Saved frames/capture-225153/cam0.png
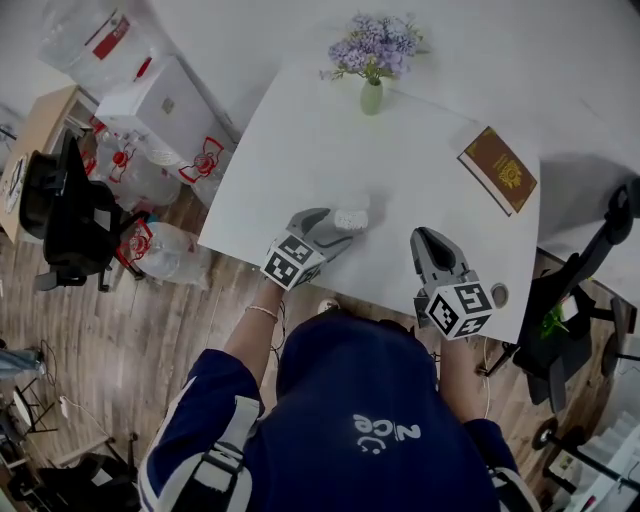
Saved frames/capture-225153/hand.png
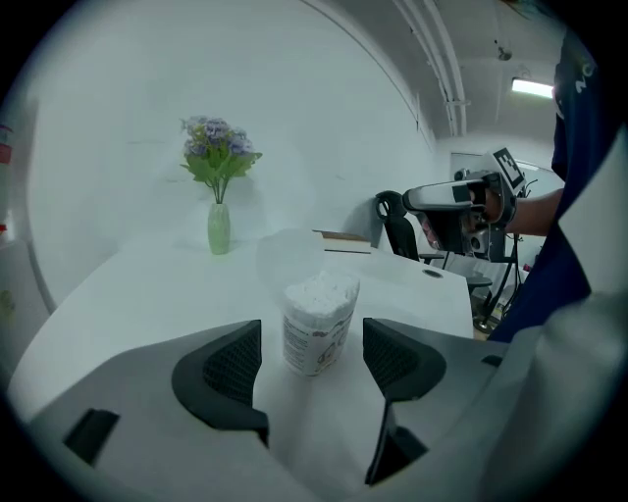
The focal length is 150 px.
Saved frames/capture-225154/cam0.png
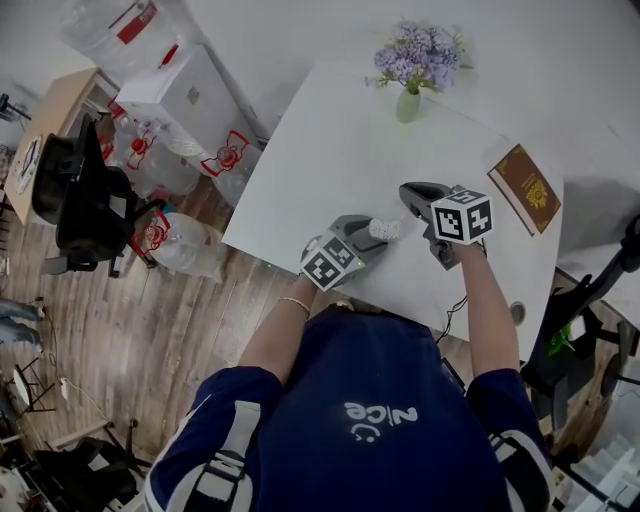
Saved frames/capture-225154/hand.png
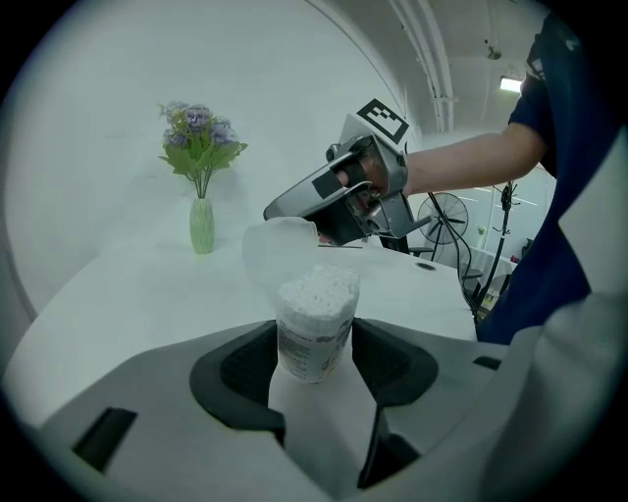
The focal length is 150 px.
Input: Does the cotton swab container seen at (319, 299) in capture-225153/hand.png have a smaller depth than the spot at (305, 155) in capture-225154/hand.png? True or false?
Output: True.
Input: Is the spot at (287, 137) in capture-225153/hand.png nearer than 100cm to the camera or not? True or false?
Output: True.
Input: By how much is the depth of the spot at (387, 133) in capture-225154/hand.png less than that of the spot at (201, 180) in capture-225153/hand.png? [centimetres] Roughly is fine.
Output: 14
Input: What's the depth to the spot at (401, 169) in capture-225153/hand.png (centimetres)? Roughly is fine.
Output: 120
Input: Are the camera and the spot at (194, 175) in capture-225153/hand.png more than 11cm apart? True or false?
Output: True.
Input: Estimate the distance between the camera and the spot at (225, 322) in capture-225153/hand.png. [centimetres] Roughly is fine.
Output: 15
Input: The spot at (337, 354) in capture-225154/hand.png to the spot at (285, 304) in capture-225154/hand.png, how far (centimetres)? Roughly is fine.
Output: 5
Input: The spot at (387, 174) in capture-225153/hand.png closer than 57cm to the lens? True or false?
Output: False.
